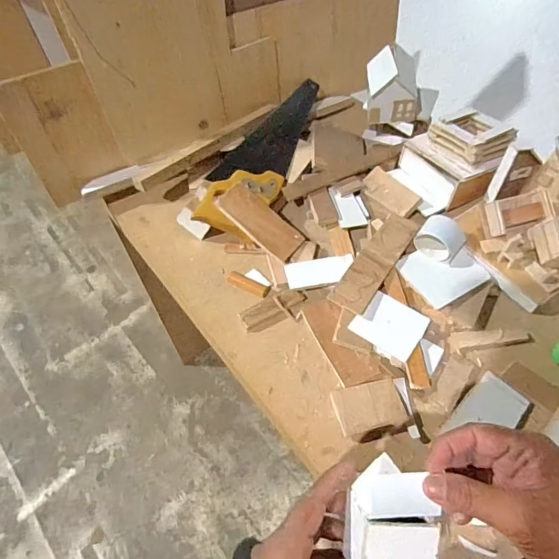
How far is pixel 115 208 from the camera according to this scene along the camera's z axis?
70.0 centimetres

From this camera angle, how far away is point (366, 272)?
569 millimetres

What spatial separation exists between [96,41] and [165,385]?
108.5cm

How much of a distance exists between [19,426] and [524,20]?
183.1 cm

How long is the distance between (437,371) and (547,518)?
0.924 ft

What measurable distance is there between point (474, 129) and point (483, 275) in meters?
0.27

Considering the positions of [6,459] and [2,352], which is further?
[2,352]

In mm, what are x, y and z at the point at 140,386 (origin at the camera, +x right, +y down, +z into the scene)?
(-478, 367, 1414)

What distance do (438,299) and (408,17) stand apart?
3.077 feet

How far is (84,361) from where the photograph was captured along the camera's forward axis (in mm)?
1473

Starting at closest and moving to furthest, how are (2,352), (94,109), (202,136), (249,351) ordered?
1. (249,351)
2. (94,109)
3. (202,136)
4. (2,352)

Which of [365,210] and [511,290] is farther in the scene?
[365,210]

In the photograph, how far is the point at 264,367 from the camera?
53.0cm

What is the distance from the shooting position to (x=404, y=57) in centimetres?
69.0

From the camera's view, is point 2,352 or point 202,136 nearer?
point 202,136

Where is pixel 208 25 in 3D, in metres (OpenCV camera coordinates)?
(-0.113, -0.404, 0.655)

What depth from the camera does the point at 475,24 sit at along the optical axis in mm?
1031

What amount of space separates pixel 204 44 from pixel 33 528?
134.1 cm

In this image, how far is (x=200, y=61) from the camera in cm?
68.2

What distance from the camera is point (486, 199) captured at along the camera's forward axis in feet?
2.13

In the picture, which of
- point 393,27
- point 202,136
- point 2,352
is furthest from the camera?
point 2,352

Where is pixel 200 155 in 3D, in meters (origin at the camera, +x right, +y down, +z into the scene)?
(-0.134, -0.209, 0.693)

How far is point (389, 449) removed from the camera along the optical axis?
1.552ft
